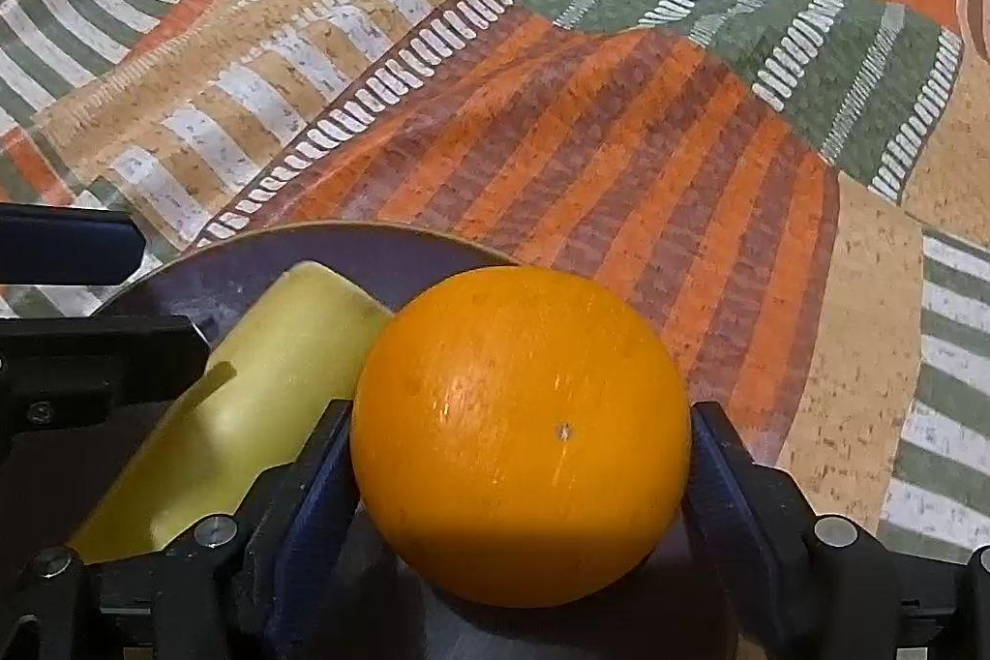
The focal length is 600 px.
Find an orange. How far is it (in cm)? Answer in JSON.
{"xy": [519, 432], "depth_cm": 8.6}
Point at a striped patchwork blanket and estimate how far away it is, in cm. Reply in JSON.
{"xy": [734, 70], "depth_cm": 21.9}
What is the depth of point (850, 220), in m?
0.19
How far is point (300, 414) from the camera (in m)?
0.12
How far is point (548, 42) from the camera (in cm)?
23.7
